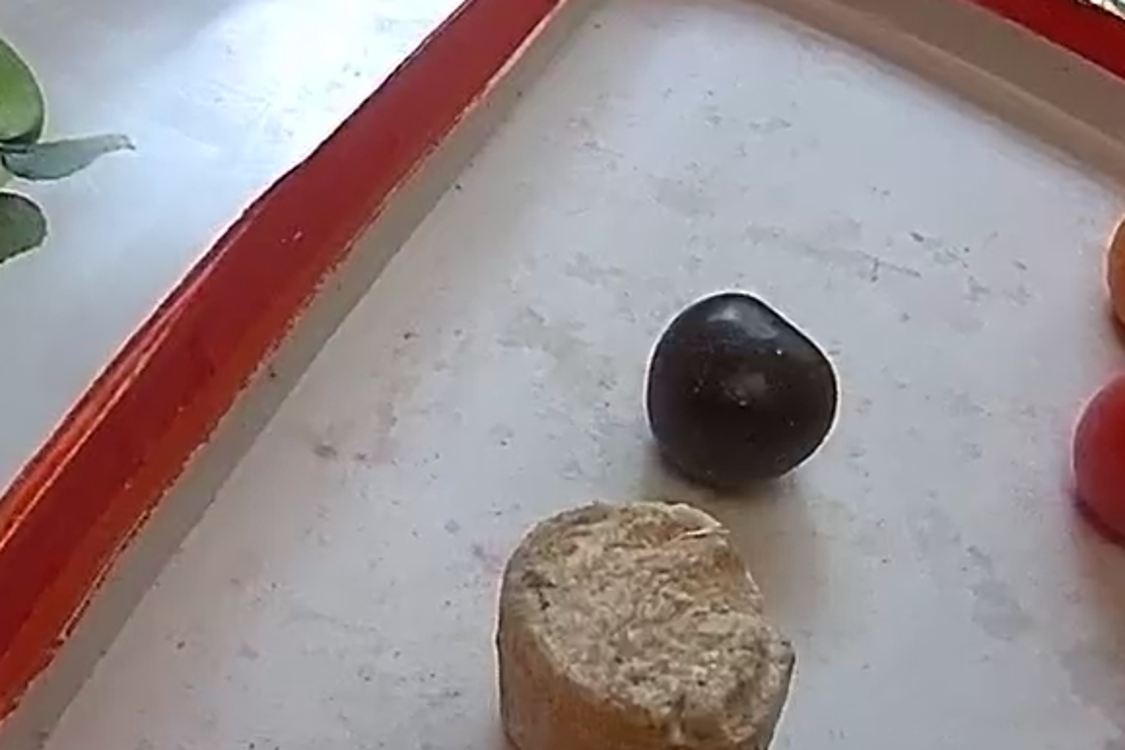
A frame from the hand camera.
Turning the photo upside down by spinning it 180 degrees, on which side would the dark plum at x=733, y=393 appear, left or right?
left

To back away from the dark plum at x=733, y=393, should the gripper move toward the right or left side of the image?
left

Starting from the centre of the picture, which direction leads away from the red-rimmed tray at x=183, y=393, right or left?
right

